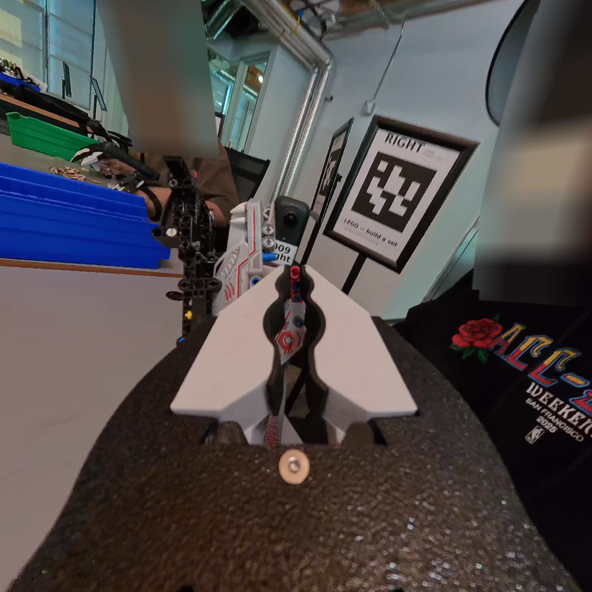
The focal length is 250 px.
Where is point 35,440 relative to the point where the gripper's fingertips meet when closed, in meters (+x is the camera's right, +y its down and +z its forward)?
(-0.219, 0.136, 0.056)

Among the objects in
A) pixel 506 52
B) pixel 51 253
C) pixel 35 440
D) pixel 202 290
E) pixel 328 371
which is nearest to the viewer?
pixel 328 371

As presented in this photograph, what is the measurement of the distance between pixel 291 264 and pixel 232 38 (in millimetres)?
5690

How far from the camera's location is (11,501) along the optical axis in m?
0.17

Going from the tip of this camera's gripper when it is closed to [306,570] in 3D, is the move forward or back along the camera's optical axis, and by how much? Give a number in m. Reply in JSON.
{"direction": "back", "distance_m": 0.114}

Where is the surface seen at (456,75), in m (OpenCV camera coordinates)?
(1.485, -2.048, 2.302)

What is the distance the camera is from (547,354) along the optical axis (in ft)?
0.78

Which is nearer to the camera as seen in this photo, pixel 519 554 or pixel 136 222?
pixel 519 554

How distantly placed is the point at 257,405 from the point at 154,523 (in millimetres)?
31

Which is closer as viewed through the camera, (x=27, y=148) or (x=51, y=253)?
(x=51, y=253)

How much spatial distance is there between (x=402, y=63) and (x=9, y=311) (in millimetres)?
3753

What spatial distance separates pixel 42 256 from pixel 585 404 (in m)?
0.71

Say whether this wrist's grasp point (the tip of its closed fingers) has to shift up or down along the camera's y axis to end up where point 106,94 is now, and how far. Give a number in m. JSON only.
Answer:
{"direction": "up", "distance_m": 3.211}

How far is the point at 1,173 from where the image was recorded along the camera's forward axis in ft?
1.53

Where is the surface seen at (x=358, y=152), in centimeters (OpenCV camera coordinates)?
(16.3, -37.4, 64.7)

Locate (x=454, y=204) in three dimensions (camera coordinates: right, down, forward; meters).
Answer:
(1.547, -0.888, 2.421)

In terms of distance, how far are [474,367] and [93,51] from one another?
7569mm

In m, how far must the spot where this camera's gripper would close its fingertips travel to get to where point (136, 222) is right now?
0.45

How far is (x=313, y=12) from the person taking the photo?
3.07 m

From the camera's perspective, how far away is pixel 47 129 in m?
1.01

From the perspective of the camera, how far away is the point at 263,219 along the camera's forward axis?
0.534ft

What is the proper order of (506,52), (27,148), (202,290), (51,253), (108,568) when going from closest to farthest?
(108,568) → (202,290) → (506,52) → (51,253) → (27,148)

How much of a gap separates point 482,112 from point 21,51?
23.991 ft

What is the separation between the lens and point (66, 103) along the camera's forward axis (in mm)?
1900

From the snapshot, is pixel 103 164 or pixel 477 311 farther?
pixel 103 164

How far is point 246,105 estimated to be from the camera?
431.5 centimetres

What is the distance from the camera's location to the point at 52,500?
0.596ft
